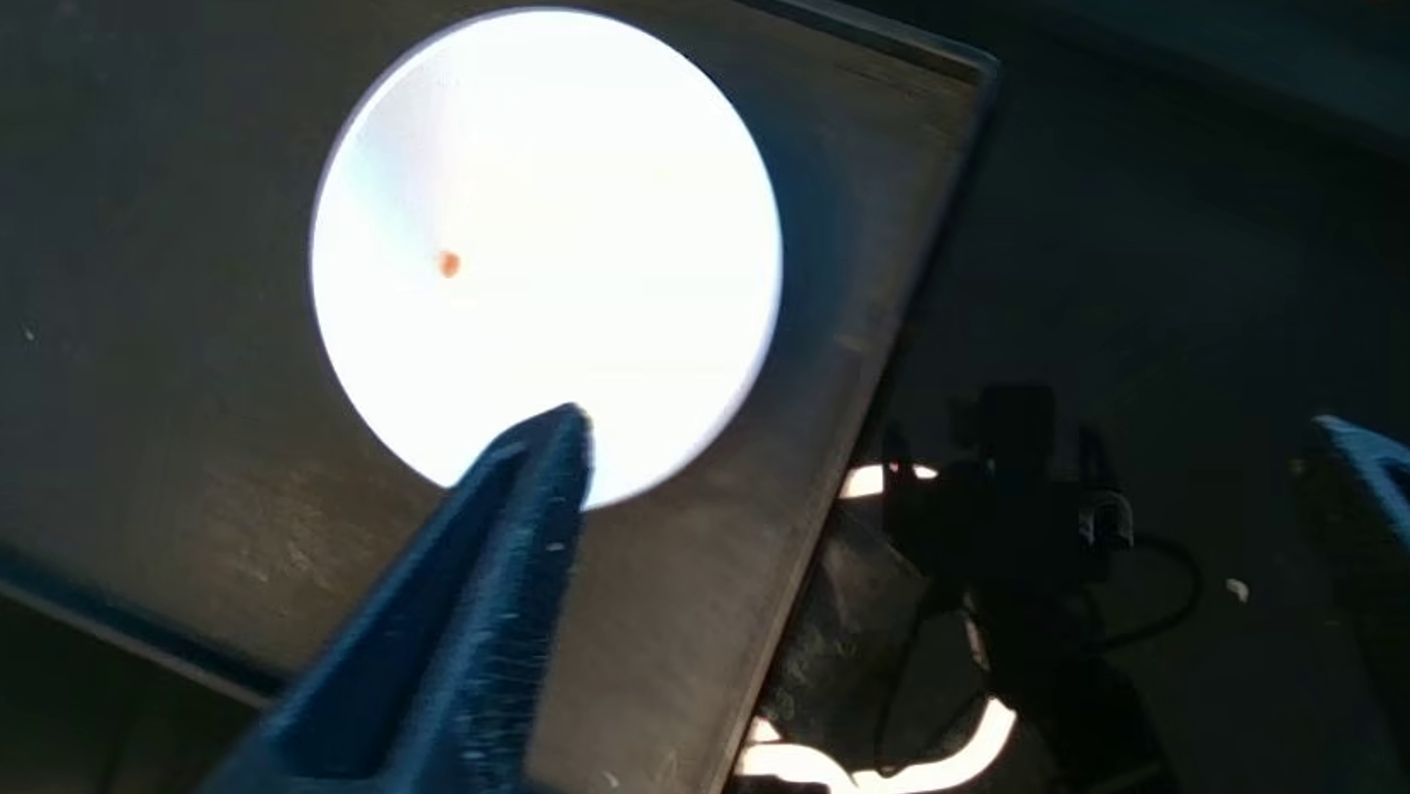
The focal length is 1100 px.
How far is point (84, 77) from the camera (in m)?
0.338
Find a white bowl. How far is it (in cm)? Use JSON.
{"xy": [545, 246], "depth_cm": 29.3}
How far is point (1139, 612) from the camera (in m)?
0.303
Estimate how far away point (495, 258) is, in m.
0.296
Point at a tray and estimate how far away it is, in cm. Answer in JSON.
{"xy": [104, 36], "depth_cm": 33.6}
